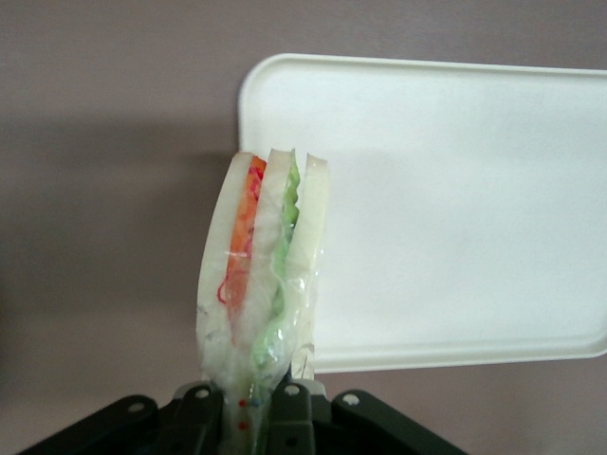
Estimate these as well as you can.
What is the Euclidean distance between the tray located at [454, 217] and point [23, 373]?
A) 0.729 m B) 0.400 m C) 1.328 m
B
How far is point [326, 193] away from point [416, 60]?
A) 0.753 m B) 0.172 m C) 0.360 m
B
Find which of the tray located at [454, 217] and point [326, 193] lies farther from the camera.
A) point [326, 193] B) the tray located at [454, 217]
B
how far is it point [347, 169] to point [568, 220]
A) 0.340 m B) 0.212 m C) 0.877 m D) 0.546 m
B
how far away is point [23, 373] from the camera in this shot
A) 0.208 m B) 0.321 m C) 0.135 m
B
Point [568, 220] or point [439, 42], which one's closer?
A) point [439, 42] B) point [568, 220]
A
